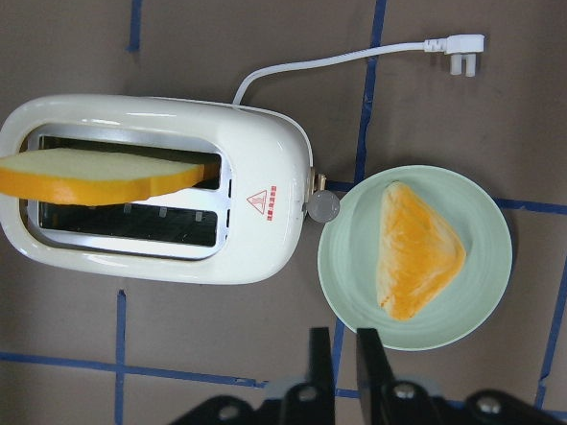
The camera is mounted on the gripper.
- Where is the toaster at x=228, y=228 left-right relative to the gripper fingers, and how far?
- 7.0 centimeters left
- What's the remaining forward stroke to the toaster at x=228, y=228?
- ~16.1 centimeters
